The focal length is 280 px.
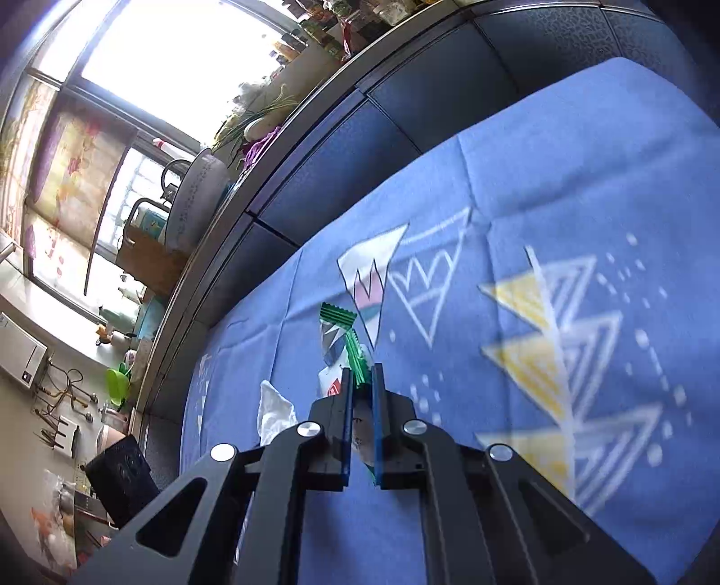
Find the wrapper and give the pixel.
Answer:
[341,332]

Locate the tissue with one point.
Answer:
(274, 411)

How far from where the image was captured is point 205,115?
2.793 feet

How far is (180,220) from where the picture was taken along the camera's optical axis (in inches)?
23.92

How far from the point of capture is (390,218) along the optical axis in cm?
25.1

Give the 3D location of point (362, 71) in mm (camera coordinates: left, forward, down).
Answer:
(1, 442, -513)

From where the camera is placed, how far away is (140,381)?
1010mm

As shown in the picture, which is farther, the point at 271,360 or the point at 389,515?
the point at 271,360

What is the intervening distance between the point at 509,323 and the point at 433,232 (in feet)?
0.312

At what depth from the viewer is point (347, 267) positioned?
0.275 m

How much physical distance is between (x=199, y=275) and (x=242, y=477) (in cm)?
73.3

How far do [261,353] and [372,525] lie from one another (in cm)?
27.1

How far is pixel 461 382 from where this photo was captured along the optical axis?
0.476ft

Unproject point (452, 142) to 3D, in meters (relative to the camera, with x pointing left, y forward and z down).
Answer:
(-0.090, 0.231, -0.164)

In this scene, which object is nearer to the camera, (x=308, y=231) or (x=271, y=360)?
(x=271, y=360)

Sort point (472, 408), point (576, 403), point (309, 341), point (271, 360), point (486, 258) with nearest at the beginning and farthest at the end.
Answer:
point (576, 403) → point (472, 408) → point (486, 258) → point (309, 341) → point (271, 360)

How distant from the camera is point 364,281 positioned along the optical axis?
244mm

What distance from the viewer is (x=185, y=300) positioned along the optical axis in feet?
2.246

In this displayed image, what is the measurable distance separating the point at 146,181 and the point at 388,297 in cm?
154.4
